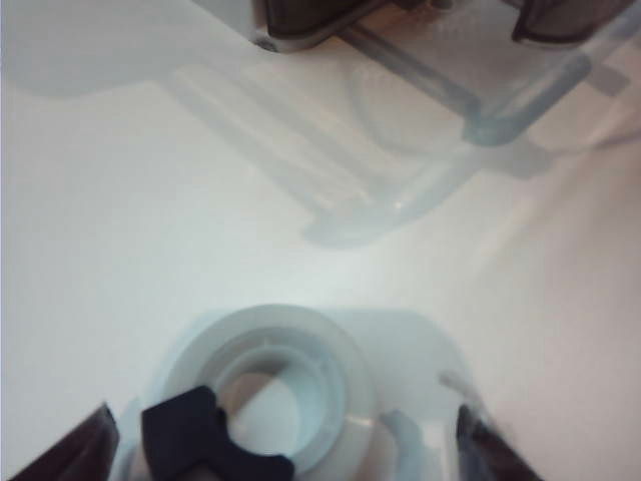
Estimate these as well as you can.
**Question:** Which is nearer in depth, the spot at pixel 232,165 or the spot at pixel 614,412?
**Answer:** The spot at pixel 614,412 is nearer.

**Question:** Report the depth value at the spot at pixel 569,359.
**Answer:** Looks like 12.5 cm.

**Question:** Say which is more distant from the camera: the spot at pixel 11,205 or the spot at pixel 214,334.
**Answer:** The spot at pixel 11,205 is further away.

**Question:** Which is the more faraway one, the spot at pixel 174,169 or the spot at pixel 546,77?
**Answer:** The spot at pixel 546,77, it's more distant.

